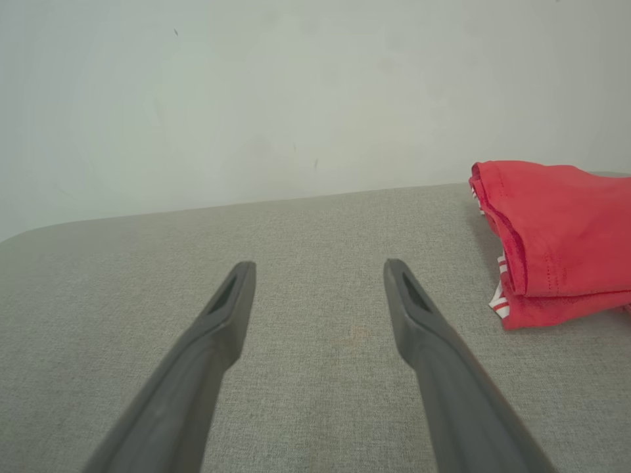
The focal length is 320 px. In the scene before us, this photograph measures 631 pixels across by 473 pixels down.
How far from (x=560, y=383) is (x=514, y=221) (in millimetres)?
110

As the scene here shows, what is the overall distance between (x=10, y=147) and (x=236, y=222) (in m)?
0.624

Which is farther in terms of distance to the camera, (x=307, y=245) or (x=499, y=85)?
(x=499, y=85)

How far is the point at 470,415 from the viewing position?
0.058 meters

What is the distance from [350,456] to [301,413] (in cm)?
3.9

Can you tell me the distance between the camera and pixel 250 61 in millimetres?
546

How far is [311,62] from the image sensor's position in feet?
1.746

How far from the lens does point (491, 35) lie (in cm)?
47.5

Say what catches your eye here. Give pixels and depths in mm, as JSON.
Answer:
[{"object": "garment", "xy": [614, 243], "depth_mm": 197}]

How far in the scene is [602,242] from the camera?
20.0 centimetres

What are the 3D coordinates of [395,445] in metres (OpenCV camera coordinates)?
(0.044, 0.116, 0.166)

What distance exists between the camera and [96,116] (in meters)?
0.633

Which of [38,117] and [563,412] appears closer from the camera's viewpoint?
[563,412]

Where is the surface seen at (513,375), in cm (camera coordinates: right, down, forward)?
(12.2, 8.5, 18.5)

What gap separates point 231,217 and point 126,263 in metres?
0.138

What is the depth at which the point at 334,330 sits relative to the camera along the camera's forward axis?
0.236 meters

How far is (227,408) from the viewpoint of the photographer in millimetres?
201
